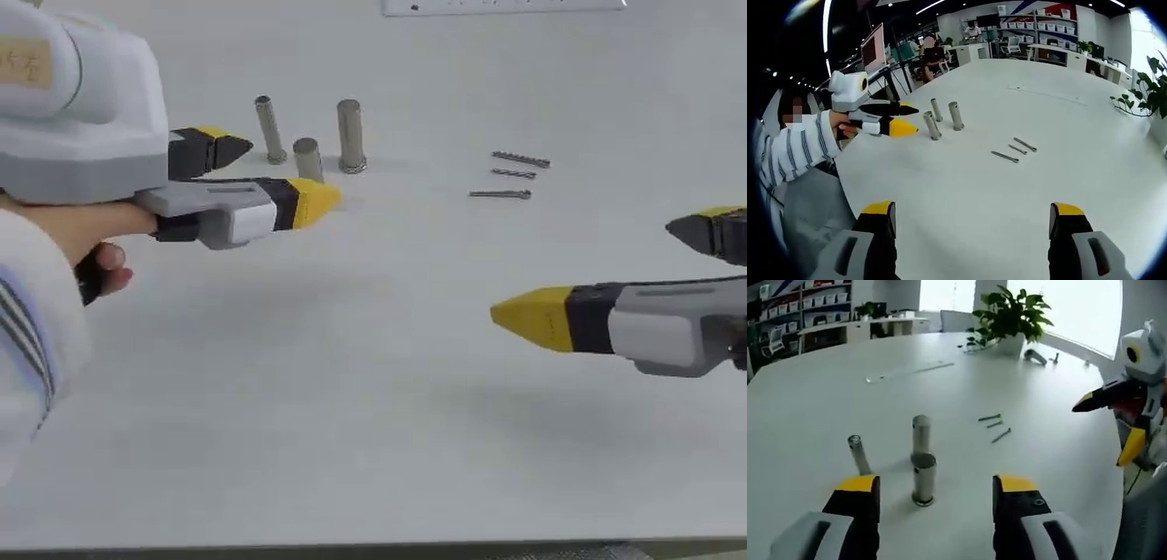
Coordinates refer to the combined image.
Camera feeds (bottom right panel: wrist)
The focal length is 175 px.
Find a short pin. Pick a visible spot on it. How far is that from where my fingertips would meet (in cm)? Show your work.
Where the fingertips would meet: at (937, 483), depth ~ 11.6 cm
Short pin: at (922, 477), depth ~ 13.8 cm
Forward = object depth - fingertip depth = 13.8 - 11.6 = 2.2 cm
Right of the fingertips ~ -1.2 cm
Down from the fingertips ~ 0.6 cm
Total distance = sqrt(forward**2 + right**2 + down**2) = sqrt(2.2**2 + (-1.2)**2 + 0.6**2) = 2.6 cm
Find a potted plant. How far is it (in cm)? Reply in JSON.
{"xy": [1013, 320], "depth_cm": 69.7}
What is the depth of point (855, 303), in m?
4.02
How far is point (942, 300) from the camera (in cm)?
326.7
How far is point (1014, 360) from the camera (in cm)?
71.6
